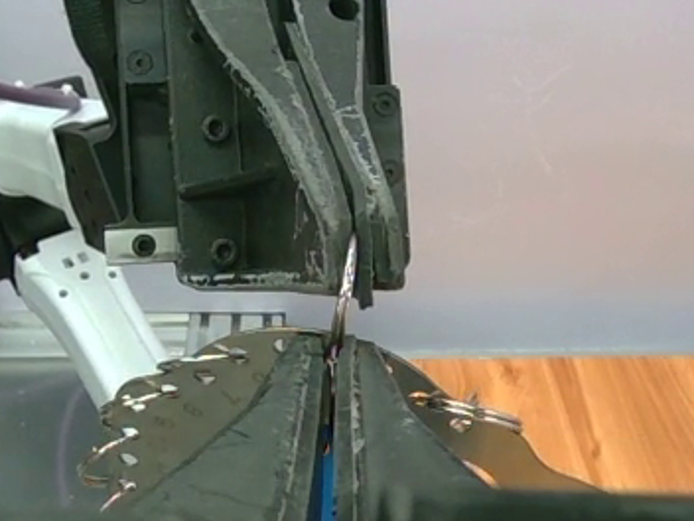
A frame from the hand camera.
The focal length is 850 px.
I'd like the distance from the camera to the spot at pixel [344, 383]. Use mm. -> Approx. 120 millimetres
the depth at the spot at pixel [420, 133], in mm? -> Approx. 710 millimetres
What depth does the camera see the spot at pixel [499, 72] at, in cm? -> Approx. 68.1 centimetres
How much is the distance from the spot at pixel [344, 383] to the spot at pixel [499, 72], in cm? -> Approx. 59.9 centimetres
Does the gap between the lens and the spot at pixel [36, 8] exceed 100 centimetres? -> No
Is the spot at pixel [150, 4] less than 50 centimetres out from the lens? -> Yes
